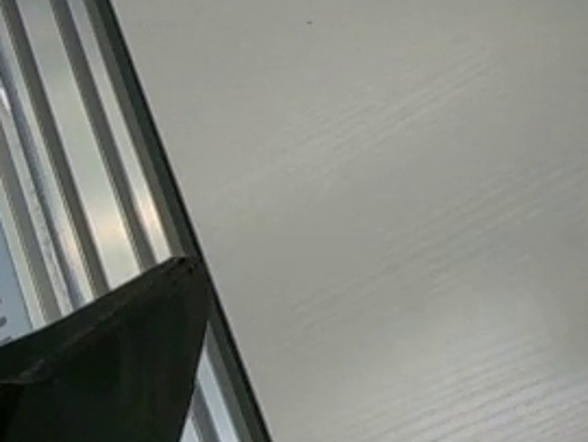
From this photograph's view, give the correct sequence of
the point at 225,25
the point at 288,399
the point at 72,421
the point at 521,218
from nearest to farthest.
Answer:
the point at 72,421 < the point at 521,218 < the point at 288,399 < the point at 225,25

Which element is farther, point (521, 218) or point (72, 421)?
point (521, 218)

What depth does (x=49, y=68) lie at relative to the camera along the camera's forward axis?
1.588 ft

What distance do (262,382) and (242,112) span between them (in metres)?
0.130

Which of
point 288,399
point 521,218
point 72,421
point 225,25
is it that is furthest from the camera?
point 225,25

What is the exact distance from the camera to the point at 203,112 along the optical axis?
439 millimetres

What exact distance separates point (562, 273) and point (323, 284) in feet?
0.366

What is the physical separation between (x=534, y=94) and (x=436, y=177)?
5.8 centimetres

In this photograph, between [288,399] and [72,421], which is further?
[288,399]

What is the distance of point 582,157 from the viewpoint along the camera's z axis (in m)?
0.354

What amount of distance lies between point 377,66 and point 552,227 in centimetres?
11.3

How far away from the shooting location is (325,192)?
40.7 centimetres

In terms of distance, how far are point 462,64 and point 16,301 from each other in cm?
26.4

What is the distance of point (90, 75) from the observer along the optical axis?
473 millimetres

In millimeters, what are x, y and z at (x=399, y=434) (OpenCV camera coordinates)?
(47, 94, 382)

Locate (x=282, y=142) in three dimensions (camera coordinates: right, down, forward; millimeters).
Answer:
(-5, -38, 419)

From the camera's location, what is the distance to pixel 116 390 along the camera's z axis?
0.120m

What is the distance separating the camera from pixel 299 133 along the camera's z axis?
0.415 m

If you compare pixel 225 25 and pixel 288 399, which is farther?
pixel 225 25

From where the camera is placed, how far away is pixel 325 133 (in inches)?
16.10

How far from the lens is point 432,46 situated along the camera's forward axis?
15.29 inches

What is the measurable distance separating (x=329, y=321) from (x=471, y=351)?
0.068 m

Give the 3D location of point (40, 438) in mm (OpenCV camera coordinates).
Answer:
(-27, 24, 101)
